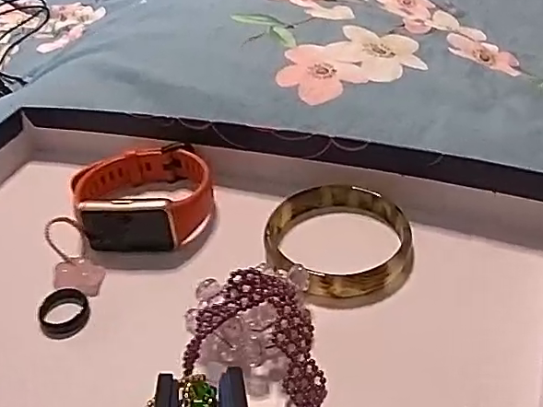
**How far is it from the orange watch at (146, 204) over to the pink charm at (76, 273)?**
4.1 cm

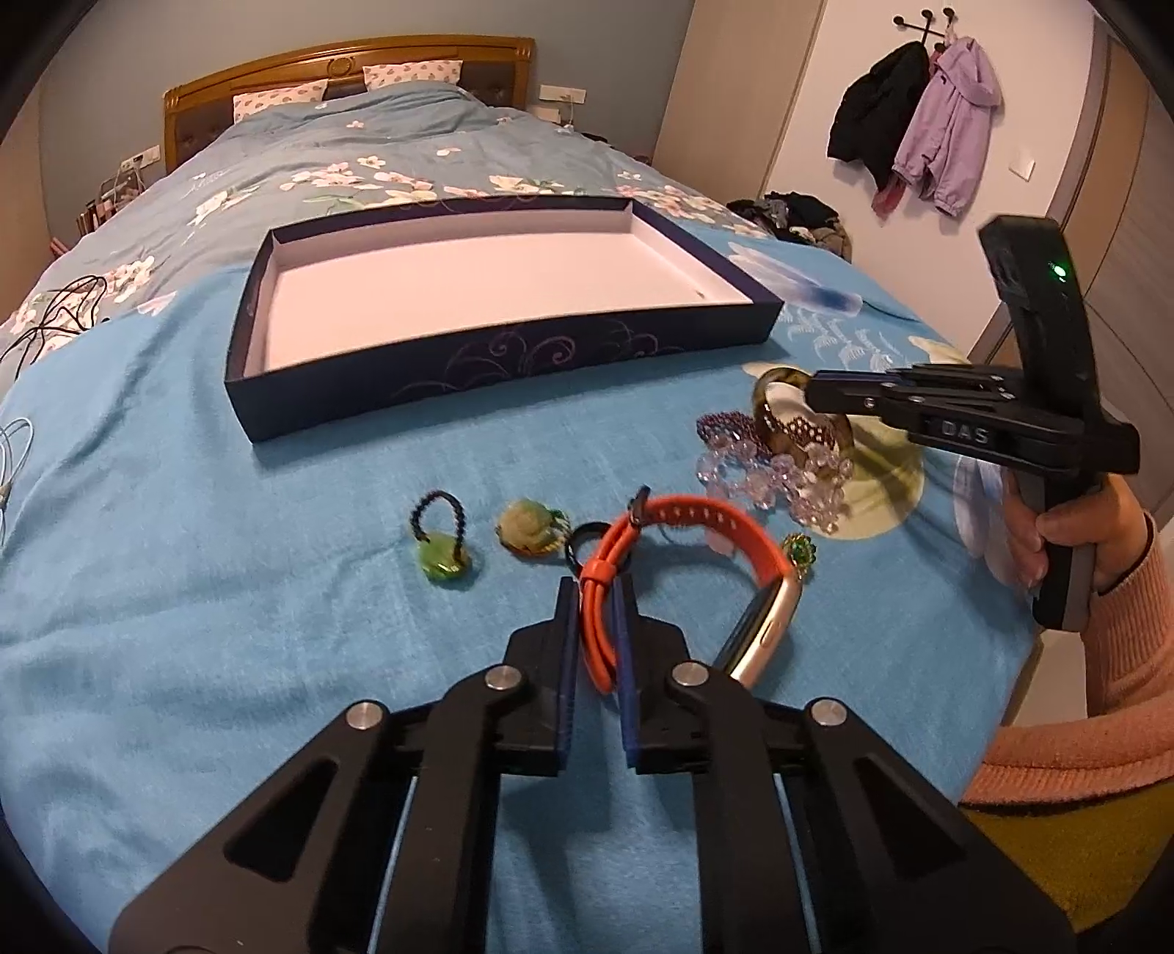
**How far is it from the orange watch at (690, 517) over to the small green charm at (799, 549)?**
4.9 cm

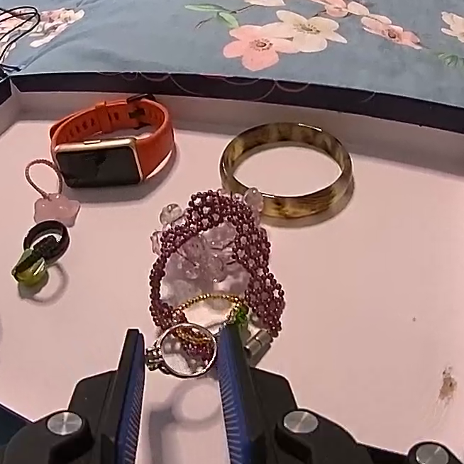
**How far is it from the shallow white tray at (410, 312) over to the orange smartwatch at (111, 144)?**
14.7 cm

